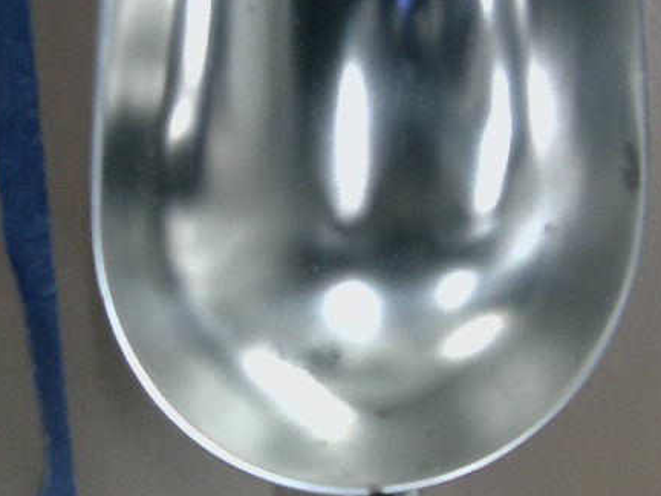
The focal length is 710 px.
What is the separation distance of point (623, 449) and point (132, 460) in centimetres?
13.9

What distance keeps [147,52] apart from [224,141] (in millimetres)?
23

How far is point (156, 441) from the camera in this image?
0.566 ft

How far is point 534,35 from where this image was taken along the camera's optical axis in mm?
153

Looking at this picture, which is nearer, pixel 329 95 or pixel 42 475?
pixel 329 95

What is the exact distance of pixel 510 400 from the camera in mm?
153

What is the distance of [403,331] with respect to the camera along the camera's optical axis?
15.3 centimetres

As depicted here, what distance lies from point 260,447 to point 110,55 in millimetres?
83

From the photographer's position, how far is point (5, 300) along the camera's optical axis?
0.502 feet

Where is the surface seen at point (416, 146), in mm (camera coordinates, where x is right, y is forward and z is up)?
(18, 152, 22)

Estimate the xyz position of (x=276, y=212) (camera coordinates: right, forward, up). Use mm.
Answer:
(-12, 150, 8)

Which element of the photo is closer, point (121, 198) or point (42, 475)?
point (121, 198)

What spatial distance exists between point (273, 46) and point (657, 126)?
3.79 inches

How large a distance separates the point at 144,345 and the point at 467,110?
8.4cm

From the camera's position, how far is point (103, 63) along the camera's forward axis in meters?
0.140

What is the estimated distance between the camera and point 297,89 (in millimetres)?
146

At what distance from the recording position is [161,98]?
144mm

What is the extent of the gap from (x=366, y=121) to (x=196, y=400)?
0.067m

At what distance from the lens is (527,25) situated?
0.152 m

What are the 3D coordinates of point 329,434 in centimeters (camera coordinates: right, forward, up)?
(0.0, 14.3, -3.8)
